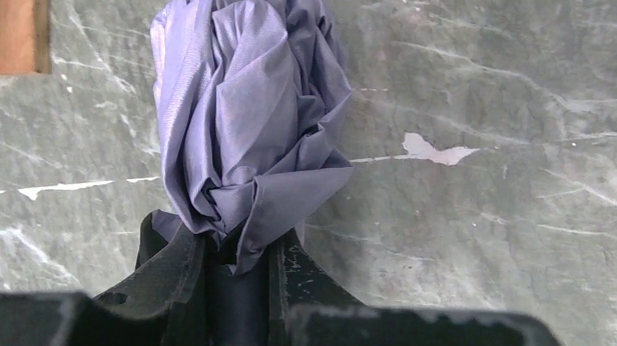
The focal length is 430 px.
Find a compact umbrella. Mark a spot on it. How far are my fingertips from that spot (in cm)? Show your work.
Where the fingertips would meet: pixel (248, 222), depth: about 14.9 cm
Compact umbrella: pixel (250, 88), depth: about 9.5 cm
Ahead = object depth - fingertip depth = 9.5 - 14.9 = -5.4 cm
Right of the fingertips: about 0.3 cm
Down from the fingertips: about -3.6 cm
Straight-line distance = sqrt(ahead^2 + right^2 + down^2) = sqrt((-5.4)^2 + 0.3^2 + (-3.6)^2) = 6.5 cm
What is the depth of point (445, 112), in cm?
20.5
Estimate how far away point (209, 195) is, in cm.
10.5
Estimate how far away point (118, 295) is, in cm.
7.7
